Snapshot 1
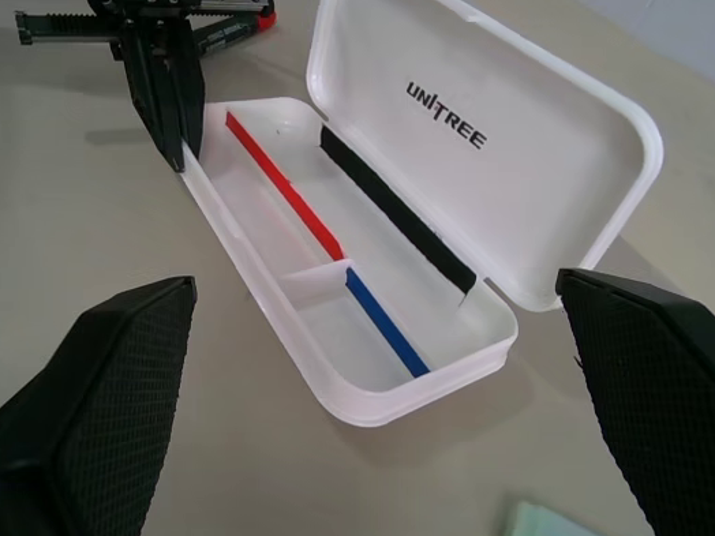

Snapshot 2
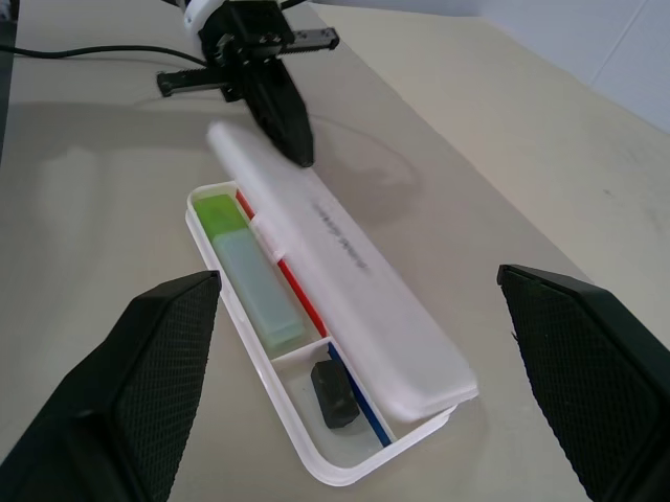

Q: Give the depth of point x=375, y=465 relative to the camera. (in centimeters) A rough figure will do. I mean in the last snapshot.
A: about 19 centimeters
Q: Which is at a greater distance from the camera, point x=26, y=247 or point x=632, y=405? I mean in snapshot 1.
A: point x=26, y=247
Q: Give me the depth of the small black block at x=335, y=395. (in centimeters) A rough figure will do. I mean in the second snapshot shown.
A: about 20 centimeters
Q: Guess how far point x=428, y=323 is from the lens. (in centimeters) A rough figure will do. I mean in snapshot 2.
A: about 22 centimeters
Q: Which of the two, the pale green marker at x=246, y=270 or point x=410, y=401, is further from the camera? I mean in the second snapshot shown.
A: the pale green marker at x=246, y=270
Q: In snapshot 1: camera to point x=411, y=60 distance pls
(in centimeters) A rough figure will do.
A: about 25 centimeters
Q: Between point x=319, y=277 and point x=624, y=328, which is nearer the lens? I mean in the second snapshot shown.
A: point x=624, y=328
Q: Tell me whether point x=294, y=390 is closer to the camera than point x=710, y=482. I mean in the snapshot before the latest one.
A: nope
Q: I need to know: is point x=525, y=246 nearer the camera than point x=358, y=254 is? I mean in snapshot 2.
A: nope
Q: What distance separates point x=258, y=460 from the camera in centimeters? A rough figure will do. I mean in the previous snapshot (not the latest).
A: about 18 centimeters
